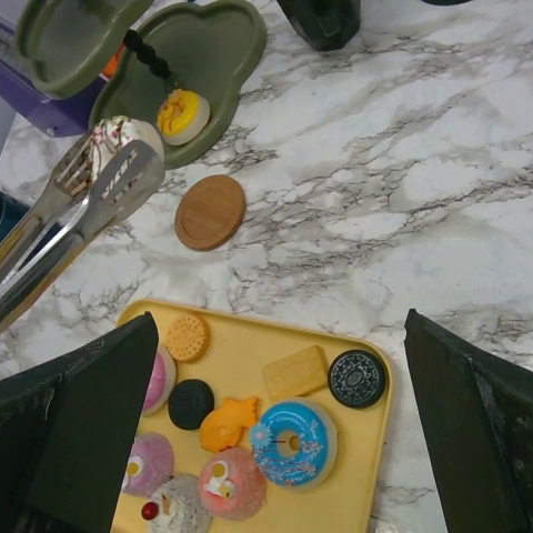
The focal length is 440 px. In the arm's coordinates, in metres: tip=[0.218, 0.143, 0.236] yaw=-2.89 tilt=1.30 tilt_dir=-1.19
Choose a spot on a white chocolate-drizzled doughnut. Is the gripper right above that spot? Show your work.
White chocolate-drizzled doughnut: at (122, 139)
Where the gripper would land: (411, 395)
Offset right in the picture: about -0.156 m
Offset up in the picture: about 0.171 m
Picture right, in the arm's axes = (cos(yaw), sin(yaw)) = (cos(-2.89), sin(-2.89)) = (-0.969, -0.249)
Picture up, in the arm's axes = (-sin(yaw), cos(yaw)) = (0.249, -0.969)
Move = offset right * picture right + offset up * picture up = -0.156 * (-0.969, -0.249) + 0.171 * (0.249, -0.969) = (0.194, -0.127) m
New position = tip + move = (0.218, 0.143) + (0.194, -0.127) = (0.412, 0.016) m
Length of the move = sqrt(0.194^2 + (-0.127)^2) = 0.232 m
Lined up (within 0.02 m)? 0.232 >= 0.02, so no
